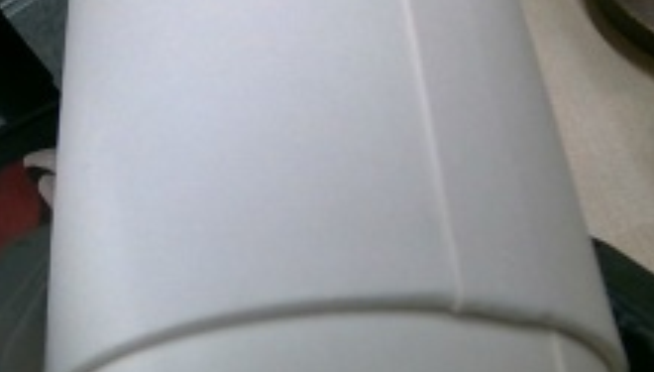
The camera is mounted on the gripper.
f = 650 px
Could you estimate how far the spot at (87, 25) is from the camera (mm)? Looks like 68 mm.
How far away does the spot at (405, 99) sit from the point where this was shot (mm)? Approximately 56 mm.
What's the depth of the spot at (319, 162) in this frame (mm)? The camera is 52 mm from the spot at (319, 162).
Which sits further from the lens, the spot at (212, 19) or the spot at (16, 46)? The more distant is the spot at (16, 46).
